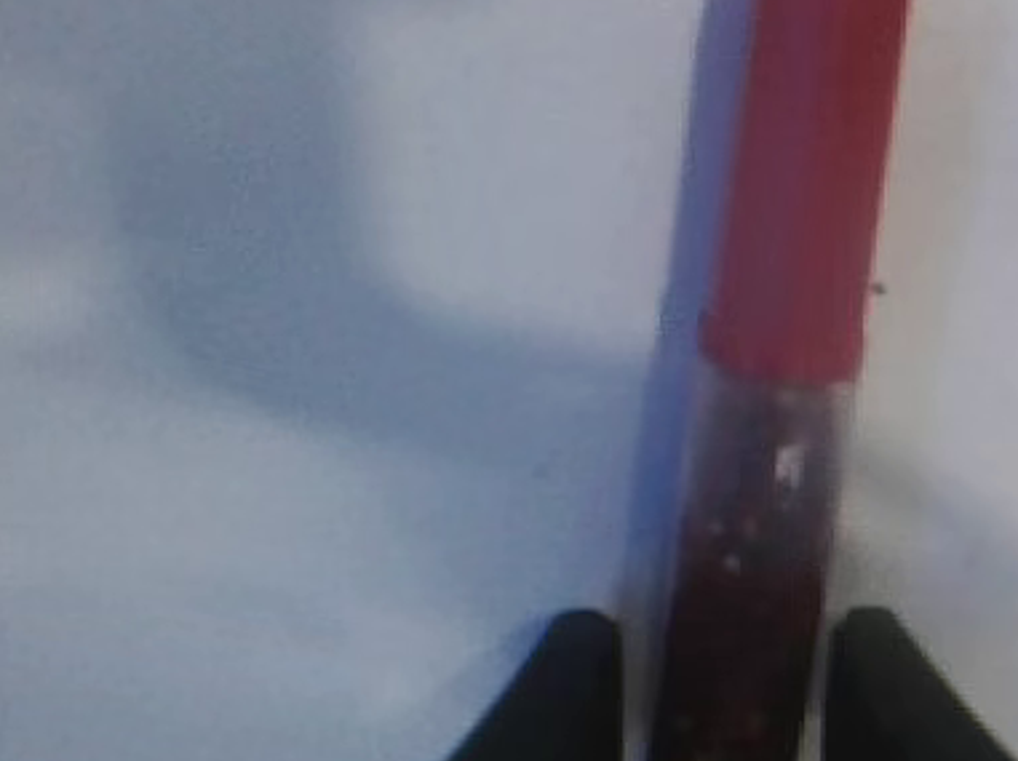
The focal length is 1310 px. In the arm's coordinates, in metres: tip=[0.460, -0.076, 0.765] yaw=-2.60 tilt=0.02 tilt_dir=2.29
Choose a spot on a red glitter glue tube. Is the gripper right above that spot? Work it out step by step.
Red glitter glue tube: at (784, 327)
Spot straight below the gripper: (723, 701)
Error right in the picture ≈ 0.004 m
Error up in the picture ≈ 0.040 m
Picture right, in the arm's axes = (cos(yaw), sin(yaw)) = (cos(-2.60), sin(-2.60)) = (-0.857, -0.516)
Picture up, in the arm's axes = (-sin(yaw), cos(yaw)) = (0.516, -0.857)
Move = error right × picture right + error up × picture up = 0.004 × (-0.857, -0.516) + 0.040 × (0.516, -0.857) = (0.017, -0.036) m
Goal = tip + move = (0.460, -0.076) + (0.017, -0.036) = (0.477, -0.112) m
Distance to move = √(0.017² + (-0.036)²) = 0.040 m
Lined up (within 0.02 m)? 0.040 ≥ 0.02, so no
